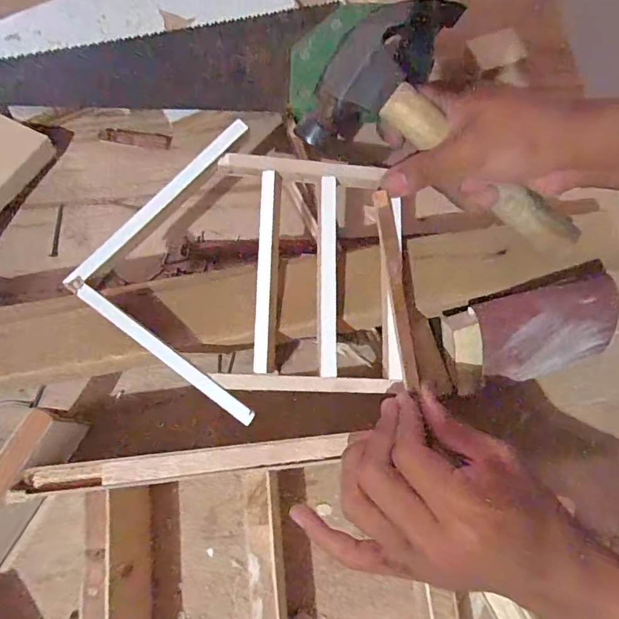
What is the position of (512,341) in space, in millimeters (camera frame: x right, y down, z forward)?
(141, 22, 323)

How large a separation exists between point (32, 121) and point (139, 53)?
0.113 m

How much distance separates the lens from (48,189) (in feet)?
1.330

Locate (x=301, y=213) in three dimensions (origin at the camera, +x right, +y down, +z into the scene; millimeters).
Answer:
(-7, -83, 402)

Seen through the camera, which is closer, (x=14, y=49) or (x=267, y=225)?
(x=267, y=225)

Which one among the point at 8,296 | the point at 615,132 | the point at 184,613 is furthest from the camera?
the point at 8,296

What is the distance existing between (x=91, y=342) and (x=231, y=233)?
0.155 m

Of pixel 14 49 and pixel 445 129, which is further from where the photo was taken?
pixel 14 49

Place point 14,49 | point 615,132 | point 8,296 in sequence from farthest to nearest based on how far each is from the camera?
point 14,49
point 8,296
point 615,132

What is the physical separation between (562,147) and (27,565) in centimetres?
45.8

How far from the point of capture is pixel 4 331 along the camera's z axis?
0.292m

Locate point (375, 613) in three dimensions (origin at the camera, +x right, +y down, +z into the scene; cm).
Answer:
(4.6, 21.2, 32.5)

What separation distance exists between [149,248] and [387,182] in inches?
8.13

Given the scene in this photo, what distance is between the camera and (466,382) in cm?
36.5

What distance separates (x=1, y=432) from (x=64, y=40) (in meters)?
0.345

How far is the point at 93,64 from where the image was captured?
16.85 inches

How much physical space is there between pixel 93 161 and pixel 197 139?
0.094m

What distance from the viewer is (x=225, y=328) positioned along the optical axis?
31.0cm

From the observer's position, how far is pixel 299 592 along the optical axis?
1.074 feet

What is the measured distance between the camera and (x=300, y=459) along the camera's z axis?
289 millimetres

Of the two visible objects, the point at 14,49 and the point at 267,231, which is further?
the point at 14,49

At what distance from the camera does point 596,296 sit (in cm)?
32.2

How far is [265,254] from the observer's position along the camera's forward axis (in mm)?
315
